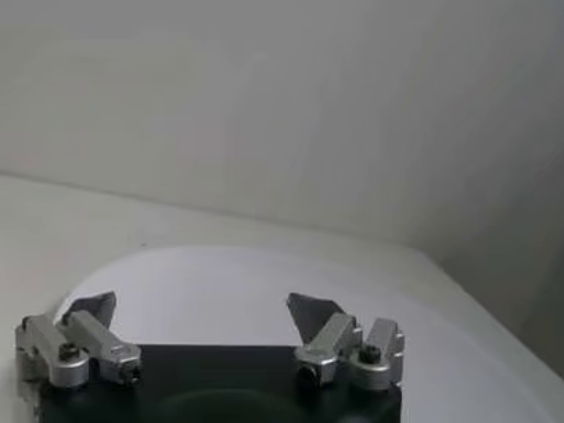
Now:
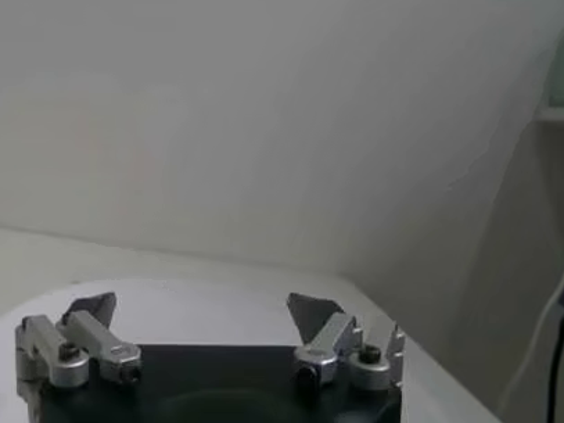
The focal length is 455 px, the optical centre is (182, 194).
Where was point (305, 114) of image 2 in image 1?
[388, 73]
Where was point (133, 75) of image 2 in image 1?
[204, 30]
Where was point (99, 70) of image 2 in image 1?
[167, 24]
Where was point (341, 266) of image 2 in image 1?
[415, 237]
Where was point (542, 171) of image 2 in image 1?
out of view
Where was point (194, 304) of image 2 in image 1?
[267, 274]
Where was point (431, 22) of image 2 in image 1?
out of view
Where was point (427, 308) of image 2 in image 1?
[506, 285]
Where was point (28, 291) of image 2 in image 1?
[99, 254]
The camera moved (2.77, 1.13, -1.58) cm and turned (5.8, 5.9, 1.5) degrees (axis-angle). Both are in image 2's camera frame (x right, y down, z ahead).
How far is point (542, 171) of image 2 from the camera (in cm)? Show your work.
Same point in image 1: out of view, so can't triangulate
Depth ≈ 66.5 cm
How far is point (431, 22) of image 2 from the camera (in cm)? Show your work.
Same point in image 1: out of view, so can't triangulate
Depth ≈ 60.6 cm
